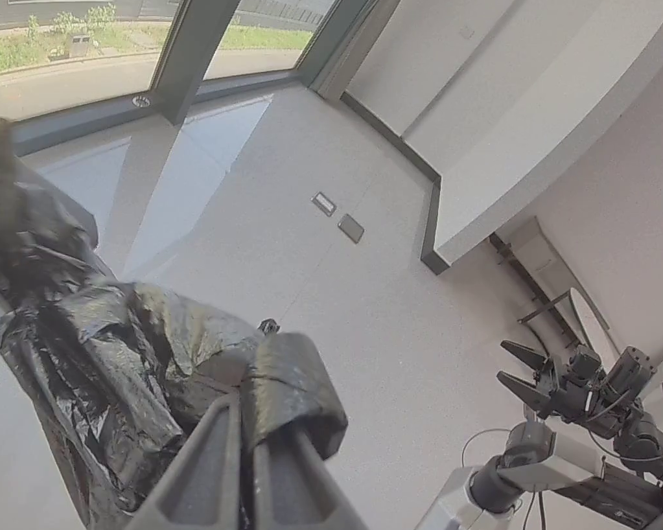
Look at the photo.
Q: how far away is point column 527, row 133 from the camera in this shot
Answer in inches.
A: about 68.3 inches
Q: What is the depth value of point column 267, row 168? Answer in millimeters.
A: about 1409 millimeters
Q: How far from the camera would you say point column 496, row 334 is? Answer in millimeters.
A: about 1972 millimeters
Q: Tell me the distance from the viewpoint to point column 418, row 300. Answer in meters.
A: about 1.590 meters
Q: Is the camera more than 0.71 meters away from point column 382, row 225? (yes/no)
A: yes
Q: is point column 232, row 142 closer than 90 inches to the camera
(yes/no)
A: yes
